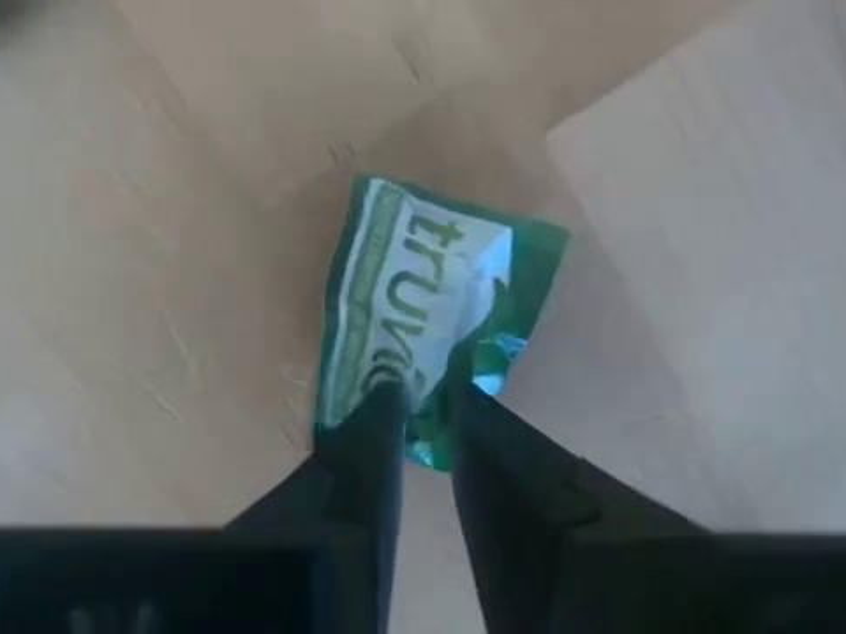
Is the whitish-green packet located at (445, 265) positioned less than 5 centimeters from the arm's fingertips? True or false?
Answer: True.
